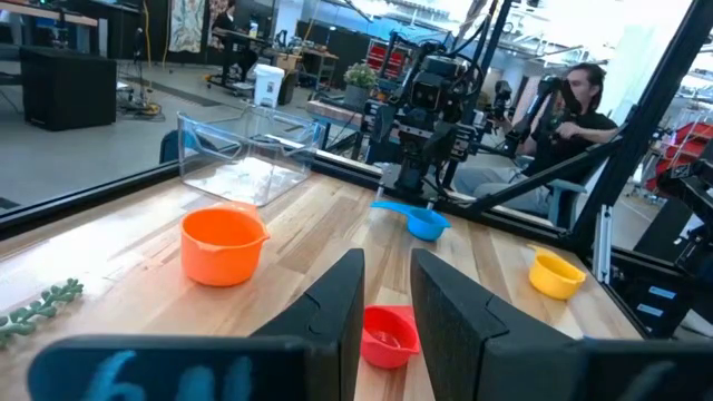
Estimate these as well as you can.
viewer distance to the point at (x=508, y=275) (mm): 558
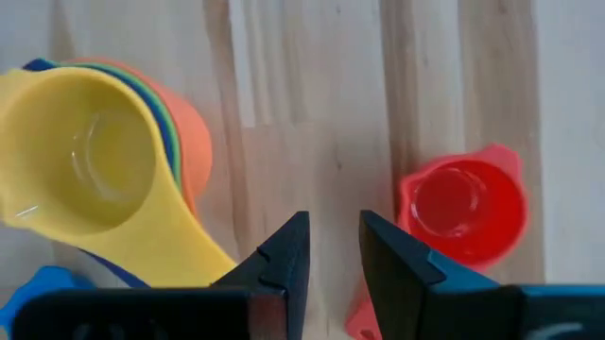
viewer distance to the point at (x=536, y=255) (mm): 183
